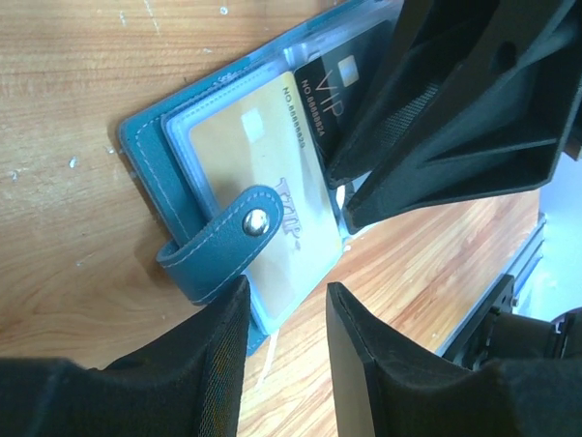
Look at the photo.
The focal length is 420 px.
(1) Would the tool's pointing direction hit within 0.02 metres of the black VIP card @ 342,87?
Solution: no
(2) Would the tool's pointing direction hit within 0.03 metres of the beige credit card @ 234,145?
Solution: no
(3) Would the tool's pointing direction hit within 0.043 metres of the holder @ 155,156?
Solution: no
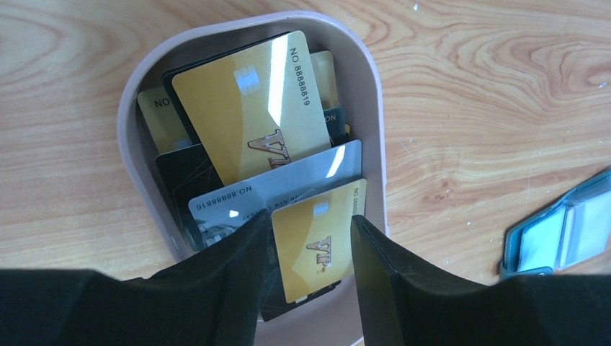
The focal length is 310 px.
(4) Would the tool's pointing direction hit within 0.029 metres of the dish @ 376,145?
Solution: no
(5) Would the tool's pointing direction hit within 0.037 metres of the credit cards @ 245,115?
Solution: no
